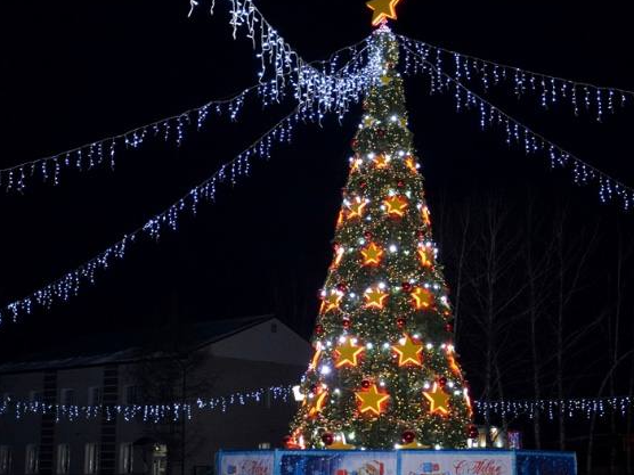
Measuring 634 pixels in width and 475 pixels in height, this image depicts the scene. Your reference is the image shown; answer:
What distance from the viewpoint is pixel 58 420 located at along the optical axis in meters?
46.7

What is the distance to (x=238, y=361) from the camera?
43.7m

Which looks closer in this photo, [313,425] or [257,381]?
[313,425]

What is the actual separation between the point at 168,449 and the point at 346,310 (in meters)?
26.0

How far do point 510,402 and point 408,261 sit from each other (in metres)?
21.6

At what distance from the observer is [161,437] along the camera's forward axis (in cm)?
4084

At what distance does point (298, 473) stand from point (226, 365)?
98.0 feet

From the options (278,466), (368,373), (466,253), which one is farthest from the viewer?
(466,253)

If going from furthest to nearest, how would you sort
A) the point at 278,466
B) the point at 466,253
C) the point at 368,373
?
the point at 466,253 > the point at 368,373 > the point at 278,466

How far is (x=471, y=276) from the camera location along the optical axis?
35132mm

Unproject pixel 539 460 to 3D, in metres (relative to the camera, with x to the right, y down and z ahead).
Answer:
(3.33, 3.34, 14.03)

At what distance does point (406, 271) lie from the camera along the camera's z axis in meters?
17.1

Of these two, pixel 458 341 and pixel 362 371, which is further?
pixel 458 341

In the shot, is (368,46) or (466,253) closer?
(368,46)

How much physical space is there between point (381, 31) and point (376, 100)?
148cm

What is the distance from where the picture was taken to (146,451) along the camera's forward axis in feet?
140

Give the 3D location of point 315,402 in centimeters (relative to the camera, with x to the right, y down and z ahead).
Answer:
(-3, 298, 1706)

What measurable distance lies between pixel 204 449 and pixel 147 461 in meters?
2.94

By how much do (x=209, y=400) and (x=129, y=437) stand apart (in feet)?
13.9

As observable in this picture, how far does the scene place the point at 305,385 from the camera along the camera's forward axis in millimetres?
17391

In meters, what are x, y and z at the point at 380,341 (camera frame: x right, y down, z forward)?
(1.13, 1.85, 16.87)

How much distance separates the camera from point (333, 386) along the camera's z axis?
16.9m

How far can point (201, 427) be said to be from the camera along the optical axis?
41798mm
